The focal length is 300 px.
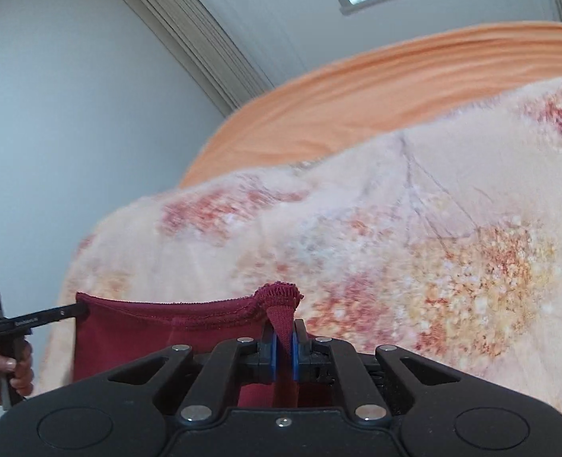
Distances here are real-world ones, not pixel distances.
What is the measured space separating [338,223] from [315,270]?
0.051 m

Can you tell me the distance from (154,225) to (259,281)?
0.282 m

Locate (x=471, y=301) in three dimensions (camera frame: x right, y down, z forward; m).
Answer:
(0.143, 0.052, 0.185)

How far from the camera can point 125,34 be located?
69.19 inches

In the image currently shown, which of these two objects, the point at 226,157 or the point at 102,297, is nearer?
the point at 102,297

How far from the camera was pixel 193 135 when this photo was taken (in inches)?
88.68

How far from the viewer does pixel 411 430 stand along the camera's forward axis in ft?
0.149

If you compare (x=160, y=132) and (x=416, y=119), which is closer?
(x=416, y=119)

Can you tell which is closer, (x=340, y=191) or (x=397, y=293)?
(x=397, y=293)

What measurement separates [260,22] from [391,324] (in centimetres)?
242.3

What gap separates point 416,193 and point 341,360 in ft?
0.758

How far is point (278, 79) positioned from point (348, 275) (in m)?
2.386

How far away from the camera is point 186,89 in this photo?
88.73 inches

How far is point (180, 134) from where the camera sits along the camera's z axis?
2.148 metres

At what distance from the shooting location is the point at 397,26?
1687 millimetres

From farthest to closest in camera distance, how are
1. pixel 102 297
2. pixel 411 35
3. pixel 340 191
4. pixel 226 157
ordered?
pixel 411 35, pixel 226 157, pixel 102 297, pixel 340 191

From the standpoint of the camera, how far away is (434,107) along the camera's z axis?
1.744 ft

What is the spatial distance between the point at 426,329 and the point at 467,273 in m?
0.059

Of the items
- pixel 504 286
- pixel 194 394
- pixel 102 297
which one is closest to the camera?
pixel 194 394

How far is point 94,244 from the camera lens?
2.010ft

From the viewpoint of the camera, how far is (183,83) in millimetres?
2231

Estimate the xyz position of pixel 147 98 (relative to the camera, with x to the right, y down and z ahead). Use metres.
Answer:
(-0.991, -0.987, 1.917)

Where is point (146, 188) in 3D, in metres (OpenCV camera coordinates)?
(-0.893, -0.279, 1.839)
